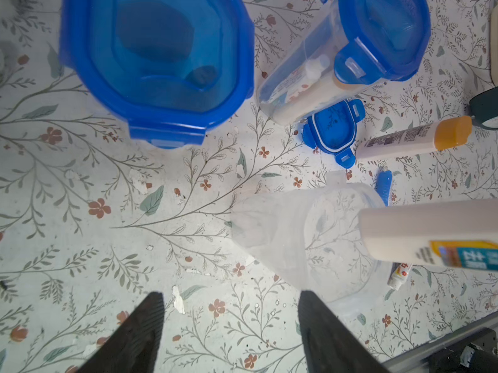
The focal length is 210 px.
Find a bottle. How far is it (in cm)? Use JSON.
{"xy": [444, 134], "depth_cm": 22.9}
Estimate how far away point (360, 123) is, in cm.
32.7
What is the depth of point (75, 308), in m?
0.198
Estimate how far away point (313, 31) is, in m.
0.172
